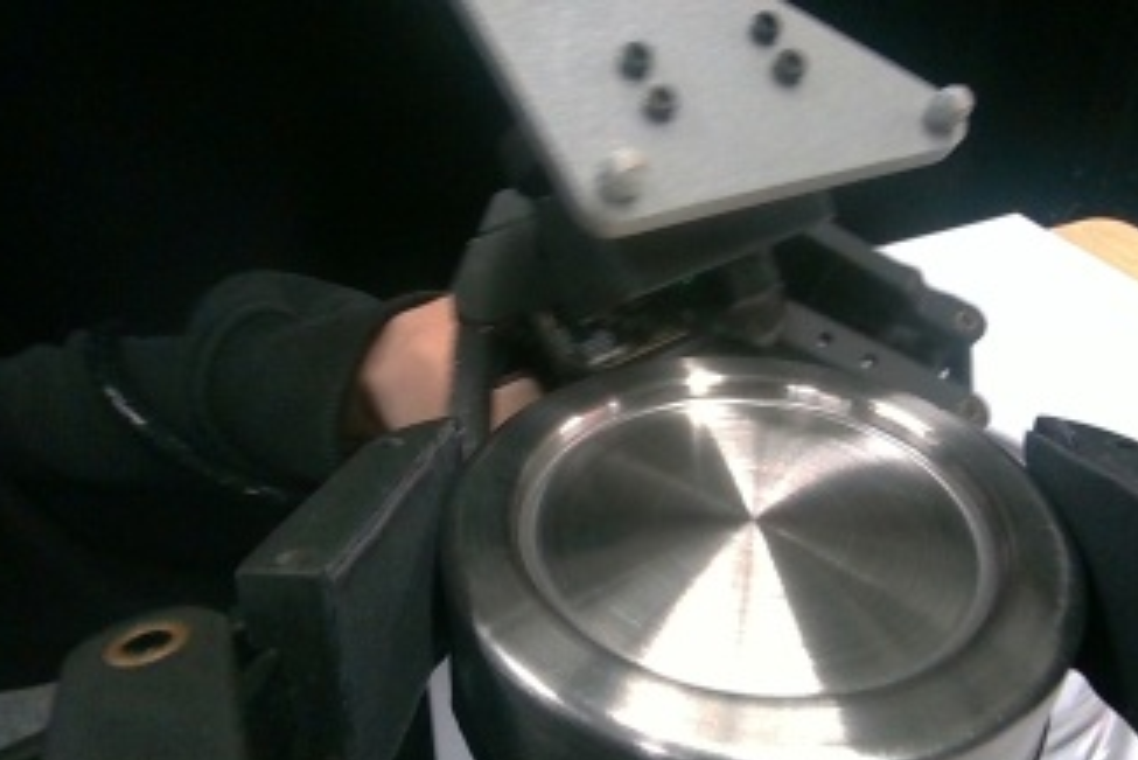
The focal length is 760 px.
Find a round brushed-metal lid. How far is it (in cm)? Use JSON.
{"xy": [761, 576], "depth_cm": 7.7}
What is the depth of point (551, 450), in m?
0.089
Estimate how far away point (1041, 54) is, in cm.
105.5
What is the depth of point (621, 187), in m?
0.089
